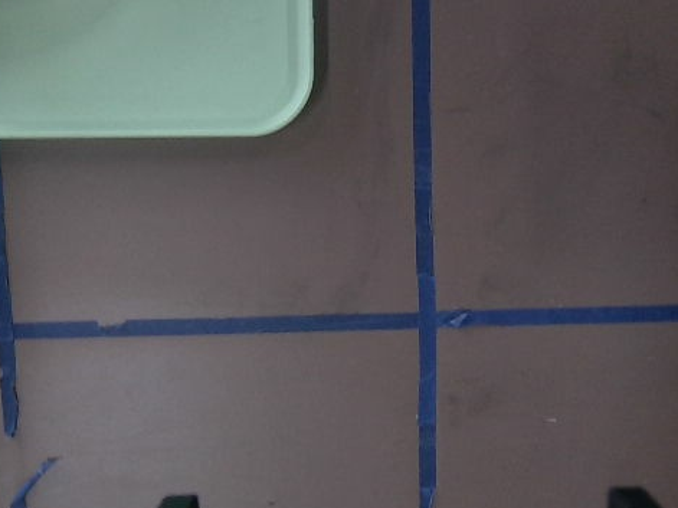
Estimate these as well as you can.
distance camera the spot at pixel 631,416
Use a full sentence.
The distance from the camera to the spot at pixel 631,416 is 0.388 m.
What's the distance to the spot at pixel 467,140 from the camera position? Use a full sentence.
From the look of it, the spot at pixel 467,140 is 0.374 m from the camera.
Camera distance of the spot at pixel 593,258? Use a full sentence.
From the look of it, the spot at pixel 593,258 is 0.379 m from the camera.
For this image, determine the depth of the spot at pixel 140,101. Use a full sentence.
The distance from the camera to the spot at pixel 140,101 is 0.374 m.
